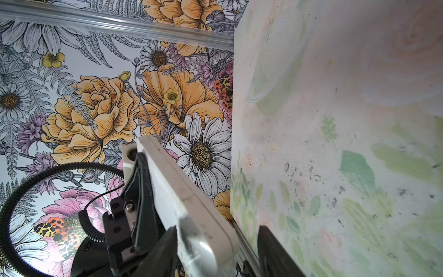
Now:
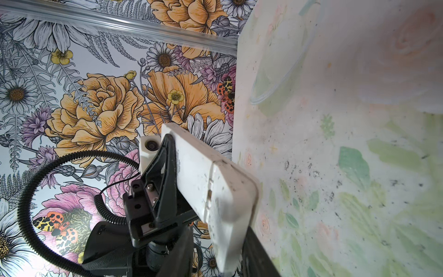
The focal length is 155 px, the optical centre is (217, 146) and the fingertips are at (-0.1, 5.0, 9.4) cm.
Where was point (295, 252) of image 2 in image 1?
[297, 257]
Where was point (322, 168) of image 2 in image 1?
[323, 172]
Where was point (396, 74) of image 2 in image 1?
[403, 74]
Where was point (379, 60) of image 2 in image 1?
[385, 58]
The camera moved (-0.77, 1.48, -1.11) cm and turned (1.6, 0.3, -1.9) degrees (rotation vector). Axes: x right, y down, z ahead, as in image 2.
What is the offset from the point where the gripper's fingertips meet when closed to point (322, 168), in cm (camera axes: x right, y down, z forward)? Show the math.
Match in image 1: (323, 172)
Lens distortion: small
With the camera's turn undone = (323, 172) rotated by (-1.6, -0.3, 1.9) degrees = (321, 180)
Shift in y = 180 - 168 = 12 px
Pixels from centre = 180 - 146 = 34 px
Depth = (focal length * move down - pixels from centre * move ahead) / shift = (155 * 1.48 - 34 * (-1.11)) / 12 = (229.4 - (-37.74)) / 12 = 267.14 / 12 = 22.3 cm
Right of the camera ≈ 15.1 cm
Down from the camera ≈ 3.0 cm
Offset = (right, down, depth) - fingertips = (15.1, 3.0, 22.3) - (-0.1, 5.0, 9.4) = (15.2, -2.0, 12.9) cm
Between the fingers? no
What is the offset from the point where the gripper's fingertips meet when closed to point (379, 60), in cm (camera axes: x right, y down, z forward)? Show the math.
Match in image 1: (385, 58)
Lens distortion: small, but non-square pixels can throw off triangulation
Depth ≈ 16.7 cm
Right of the camera ≈ 17.5 cm
Down from the camera ≈ -8.7 cm
Offset = (right, down, depth) - fingertips = (17.5, -8.7, 16.7) - (-0.1, 5.0, 9.4) = (17.6, -13.7, 7.3) cm
Between the fingers? no
